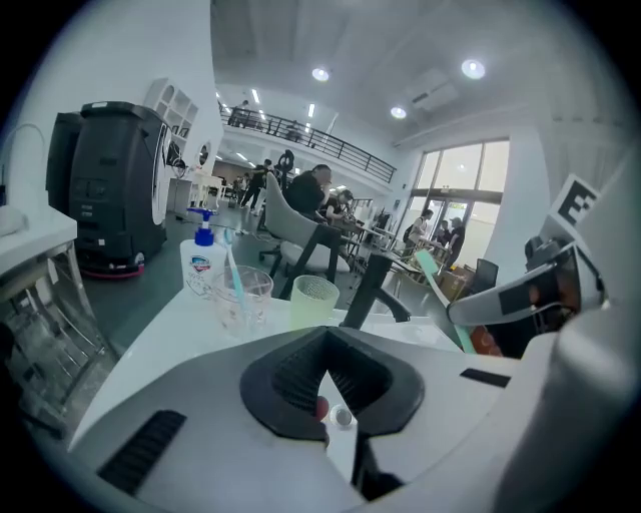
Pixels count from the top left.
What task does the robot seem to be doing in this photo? Handling toiletries on a table
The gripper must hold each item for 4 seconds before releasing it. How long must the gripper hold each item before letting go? 4 seconds
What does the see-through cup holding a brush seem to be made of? Clear plastic or glass
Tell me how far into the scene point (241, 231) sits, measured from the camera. Looks like 2.18 m.
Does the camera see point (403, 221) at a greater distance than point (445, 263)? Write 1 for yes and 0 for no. 1
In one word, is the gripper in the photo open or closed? Open
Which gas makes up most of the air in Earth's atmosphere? Nitrogen makes up most of Earth's atmosphere.
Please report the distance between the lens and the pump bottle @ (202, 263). About 0.20 m from the camera.
